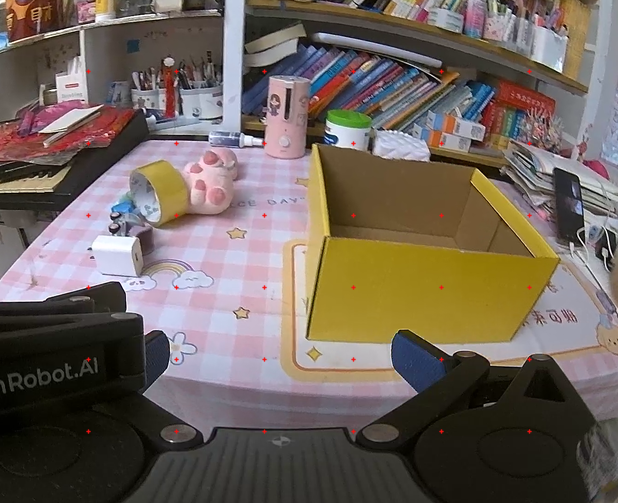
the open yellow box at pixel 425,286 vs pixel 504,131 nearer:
the open yellow box at pixel 425,286
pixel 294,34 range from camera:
67.2cm
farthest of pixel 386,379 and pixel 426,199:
pixel 426,199
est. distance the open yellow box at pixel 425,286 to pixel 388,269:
4.1cm
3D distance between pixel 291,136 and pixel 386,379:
51.3cm
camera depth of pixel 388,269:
27.3cm
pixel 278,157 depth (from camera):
68.4cm
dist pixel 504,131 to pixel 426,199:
59.5cm
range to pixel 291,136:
66.2cm
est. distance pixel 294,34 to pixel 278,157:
30.1cm
